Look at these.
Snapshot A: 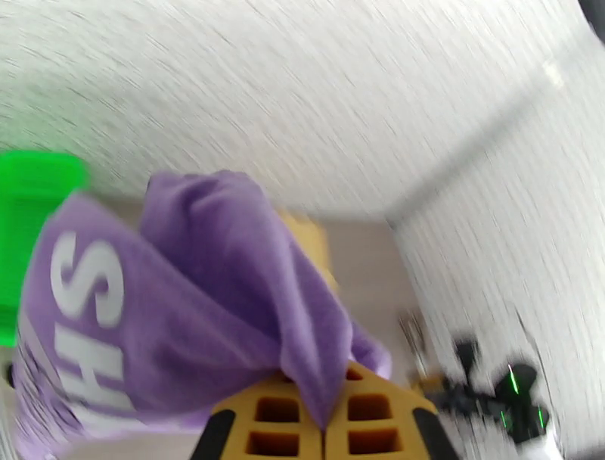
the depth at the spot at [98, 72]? 0.356 m
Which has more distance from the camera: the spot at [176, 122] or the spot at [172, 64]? the spot at [176, 122]
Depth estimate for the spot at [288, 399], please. 0.068 m
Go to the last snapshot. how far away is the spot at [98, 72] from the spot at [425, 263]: 0.979 m
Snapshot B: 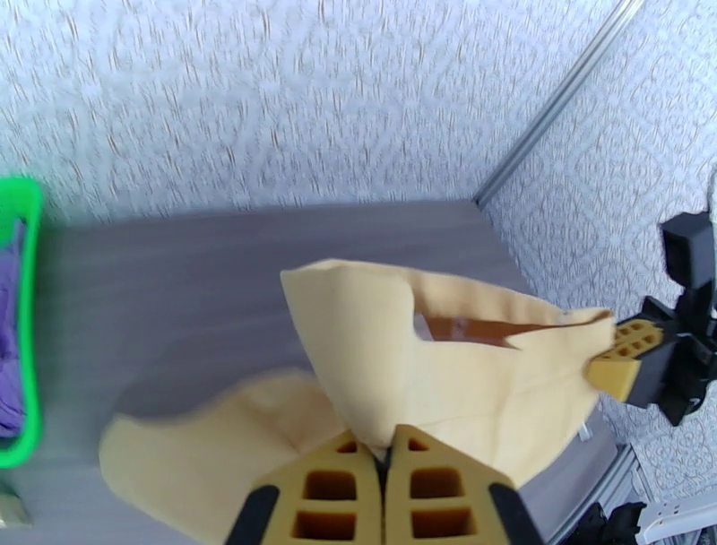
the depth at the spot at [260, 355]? 0.468 m
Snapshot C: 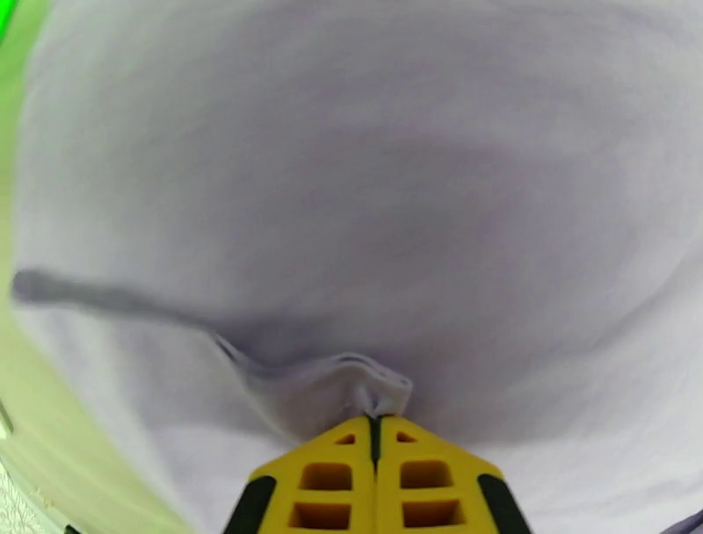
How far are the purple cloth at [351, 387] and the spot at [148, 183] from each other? 0.085 m
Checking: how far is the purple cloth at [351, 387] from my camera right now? 0.092 m
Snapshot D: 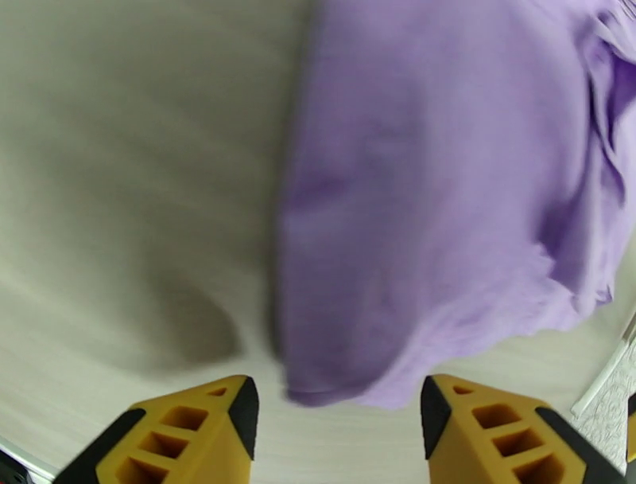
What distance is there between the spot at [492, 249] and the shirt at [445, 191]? 0.039 m
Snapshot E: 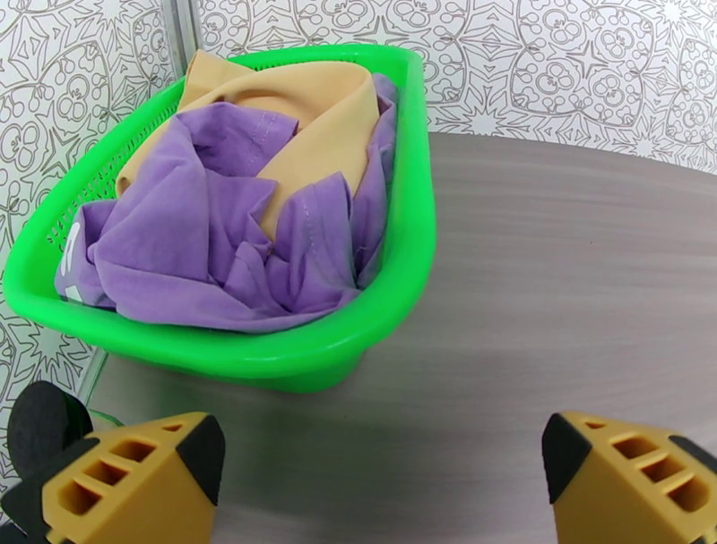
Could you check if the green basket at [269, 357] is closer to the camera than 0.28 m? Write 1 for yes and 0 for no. 1
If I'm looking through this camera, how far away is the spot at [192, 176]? 0.153 m
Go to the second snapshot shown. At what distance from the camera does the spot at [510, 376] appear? 0.201 m
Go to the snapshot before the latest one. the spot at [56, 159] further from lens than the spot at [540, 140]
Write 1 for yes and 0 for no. 0
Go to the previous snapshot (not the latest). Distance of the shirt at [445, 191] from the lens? 0.104 m
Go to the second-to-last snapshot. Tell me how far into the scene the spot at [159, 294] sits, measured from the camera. 0.086 m
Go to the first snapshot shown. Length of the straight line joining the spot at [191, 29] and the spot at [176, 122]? 0.181 m
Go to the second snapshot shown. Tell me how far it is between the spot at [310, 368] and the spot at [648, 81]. 0.821 m
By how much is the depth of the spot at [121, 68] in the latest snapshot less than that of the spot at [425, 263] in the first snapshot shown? 0.687 m
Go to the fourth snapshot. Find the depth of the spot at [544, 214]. 0.128 m
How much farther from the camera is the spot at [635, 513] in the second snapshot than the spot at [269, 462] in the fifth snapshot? 0.178 m
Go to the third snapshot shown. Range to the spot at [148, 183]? 0.097 m
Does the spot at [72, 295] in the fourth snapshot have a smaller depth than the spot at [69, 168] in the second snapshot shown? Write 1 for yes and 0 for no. 1
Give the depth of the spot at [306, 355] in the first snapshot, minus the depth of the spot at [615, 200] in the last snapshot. -0.264 m
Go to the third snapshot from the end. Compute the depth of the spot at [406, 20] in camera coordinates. 0.081 m
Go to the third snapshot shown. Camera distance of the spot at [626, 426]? 0.091 m
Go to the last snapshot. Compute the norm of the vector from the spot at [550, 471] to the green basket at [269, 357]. 0.091 m
